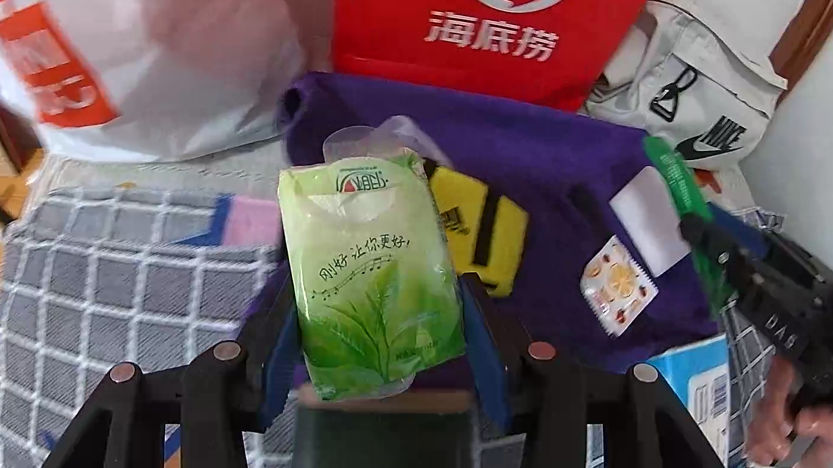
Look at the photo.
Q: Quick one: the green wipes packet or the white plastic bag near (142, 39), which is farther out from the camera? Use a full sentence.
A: Comparing how far the white plastic bag near (142, 39) and the green wipes packet are from the camera, the farther is the white plastic bag.
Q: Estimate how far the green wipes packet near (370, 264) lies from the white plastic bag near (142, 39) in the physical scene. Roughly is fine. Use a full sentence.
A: The white plastic bag near (142, 39) and the green wipes packet near (370, 264) are 14 cm apart.
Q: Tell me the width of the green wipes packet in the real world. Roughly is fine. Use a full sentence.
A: The span of the green wipes packet from edge to edge is 5 cm.
